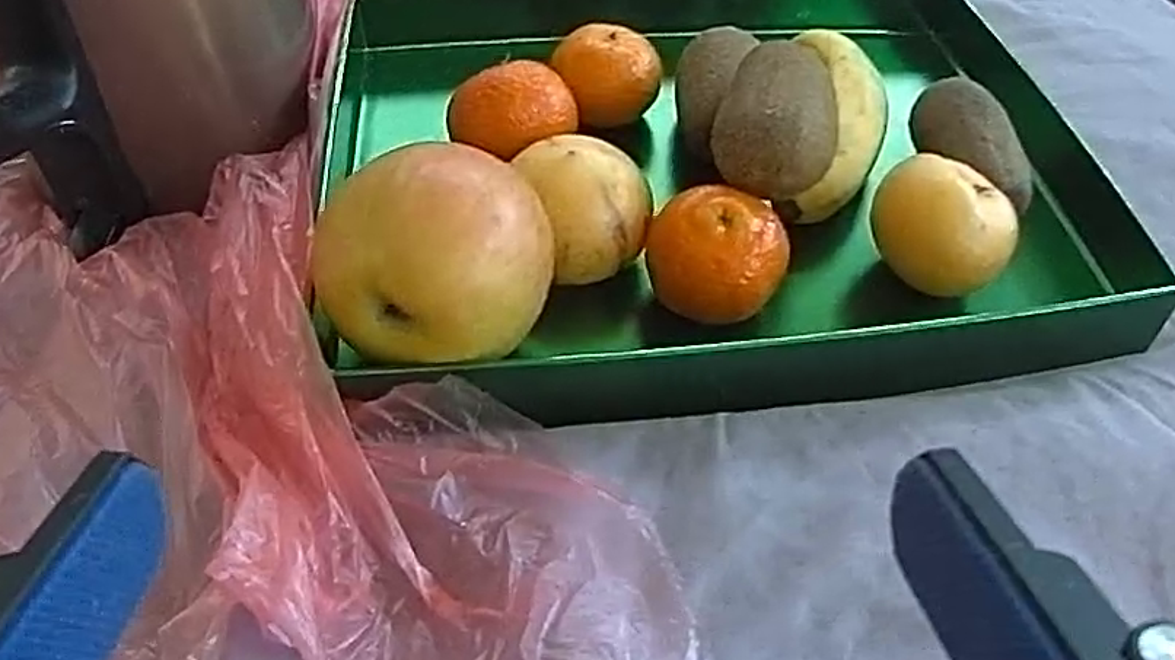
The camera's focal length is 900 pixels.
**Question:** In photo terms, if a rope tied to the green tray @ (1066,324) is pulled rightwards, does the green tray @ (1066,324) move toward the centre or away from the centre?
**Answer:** Away from the centre

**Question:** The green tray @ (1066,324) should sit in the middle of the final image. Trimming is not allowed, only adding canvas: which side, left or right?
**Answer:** Right

